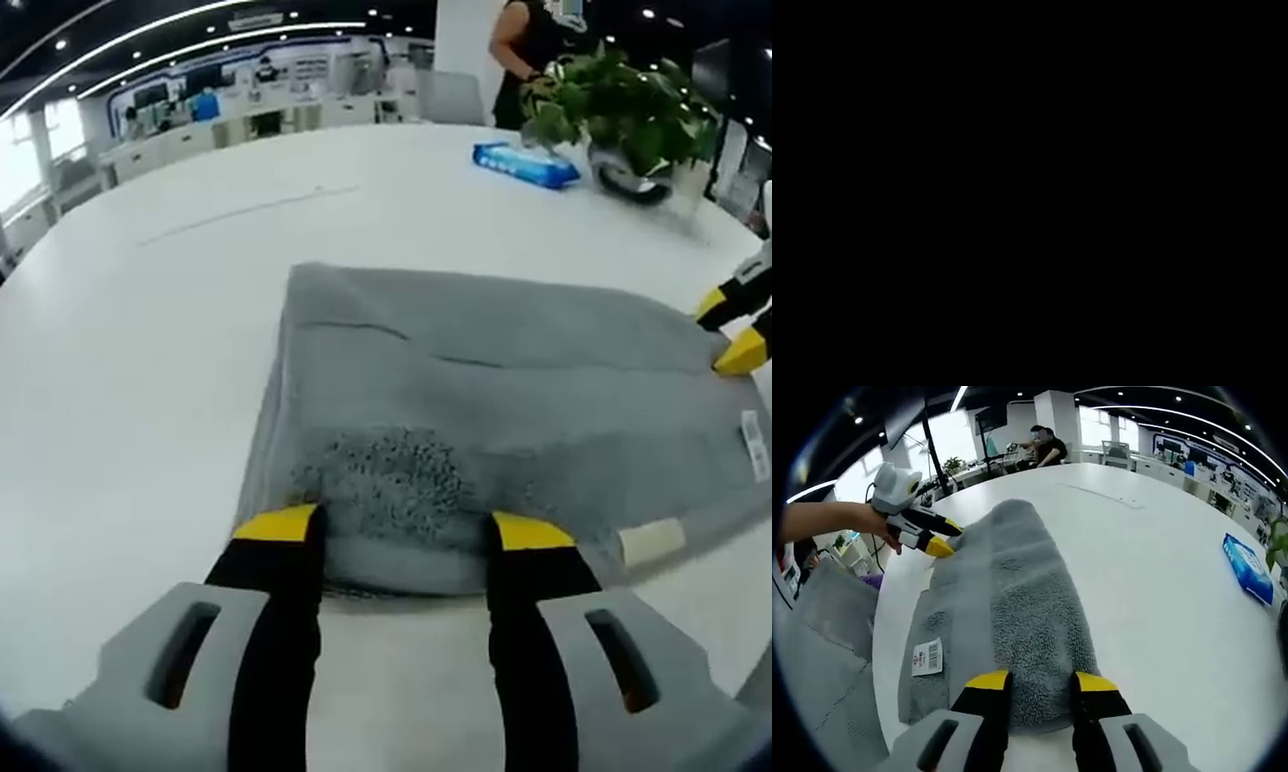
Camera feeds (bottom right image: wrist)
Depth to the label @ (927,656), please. The label @ (927,656) sits about 12.9 centimetres away.
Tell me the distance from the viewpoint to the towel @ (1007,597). 15.2 centimetres from the camera.
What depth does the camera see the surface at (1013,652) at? The camera is 11.4 centimetres from the surface at (1013,652).
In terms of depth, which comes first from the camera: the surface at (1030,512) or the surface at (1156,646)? The surface at (1156,646) is nearer the lens.
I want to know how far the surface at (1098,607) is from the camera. Roughly 15.8 centimetres.
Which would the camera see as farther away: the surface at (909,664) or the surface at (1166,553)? The surface at (1166,553) is the more distant one.
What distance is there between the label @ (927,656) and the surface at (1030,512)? About 23.0 centimetres, straight-line.
